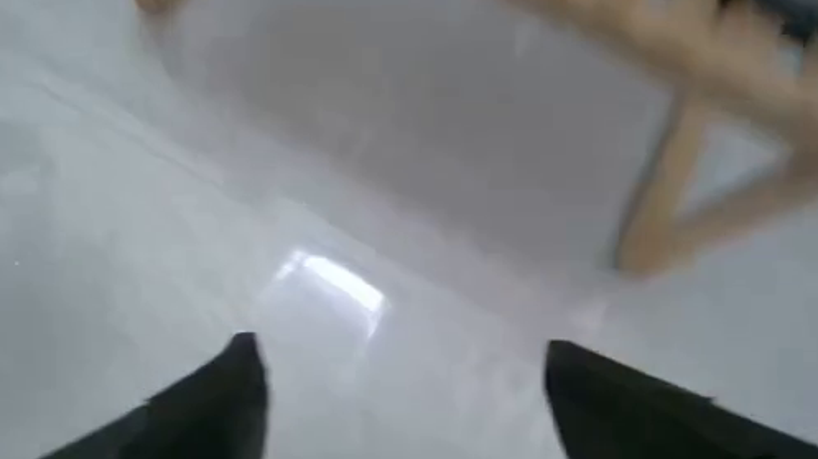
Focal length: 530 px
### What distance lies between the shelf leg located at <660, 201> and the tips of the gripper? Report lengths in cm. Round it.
34 cm

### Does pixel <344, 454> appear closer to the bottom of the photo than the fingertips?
yes

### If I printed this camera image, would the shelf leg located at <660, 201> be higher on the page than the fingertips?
yes

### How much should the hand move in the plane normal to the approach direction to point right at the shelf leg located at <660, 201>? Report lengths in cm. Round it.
right 20 cm; down 3 cm

